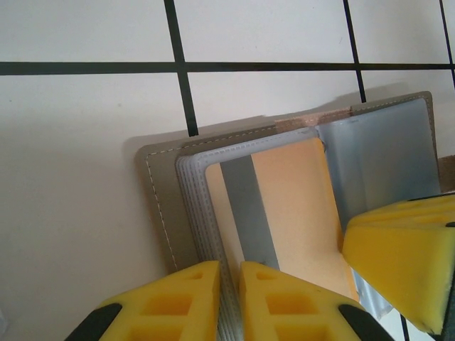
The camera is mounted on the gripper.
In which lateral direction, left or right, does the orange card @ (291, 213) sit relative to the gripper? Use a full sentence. Horizontally, the orange card @ (291, 213) is offset from the gripper to the right.
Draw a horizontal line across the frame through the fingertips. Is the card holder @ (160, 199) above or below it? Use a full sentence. The card holder @ (160, 199) appears above the fingertips in the frame.
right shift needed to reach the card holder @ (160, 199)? No.
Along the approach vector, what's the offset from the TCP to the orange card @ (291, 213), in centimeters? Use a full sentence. To be level with the orange card @ (291, 213), the gripper must still advance 1.9 centimeters.
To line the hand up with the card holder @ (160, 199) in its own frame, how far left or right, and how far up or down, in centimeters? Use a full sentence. Move the gripper 2.4 centimeters to the left and 2.1 centimeters up.
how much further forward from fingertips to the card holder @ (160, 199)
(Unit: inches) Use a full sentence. To be level with the card holder @ (160, 199), the gripper must still advance 0.5 inches.
